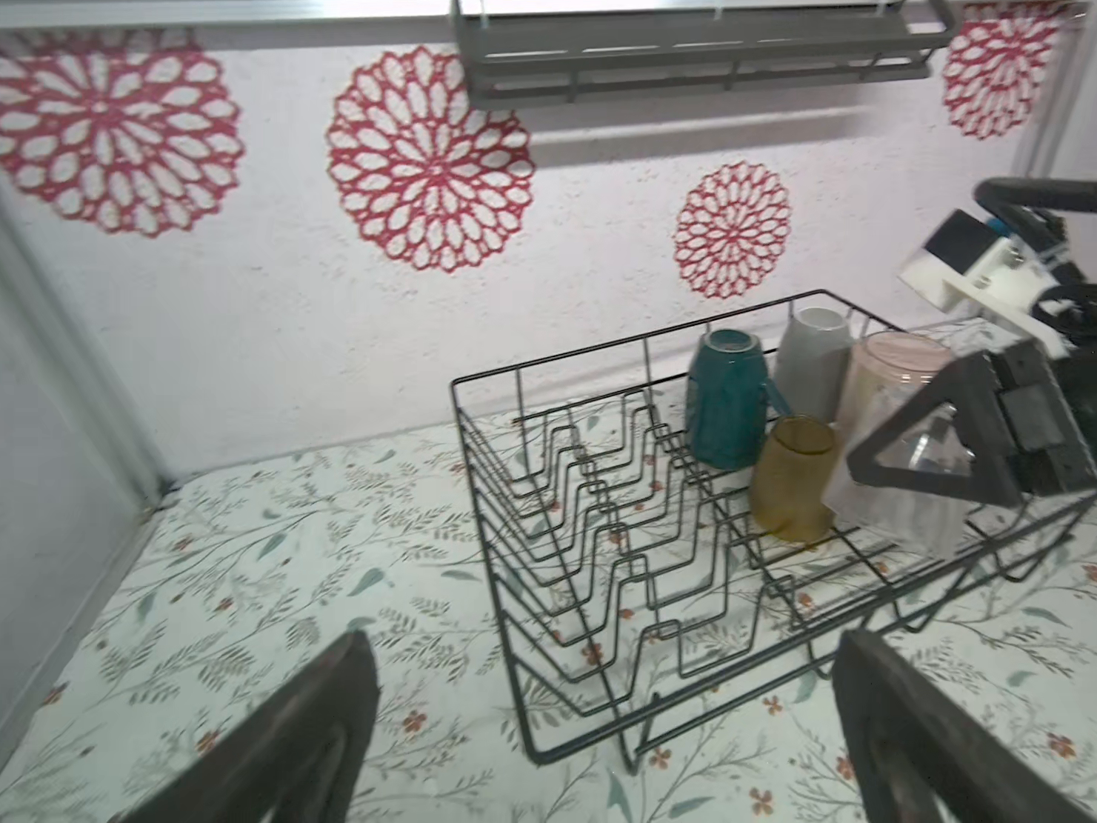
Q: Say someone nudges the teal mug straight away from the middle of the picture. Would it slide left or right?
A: right
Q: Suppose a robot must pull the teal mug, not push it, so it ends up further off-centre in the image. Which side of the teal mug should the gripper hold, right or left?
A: right
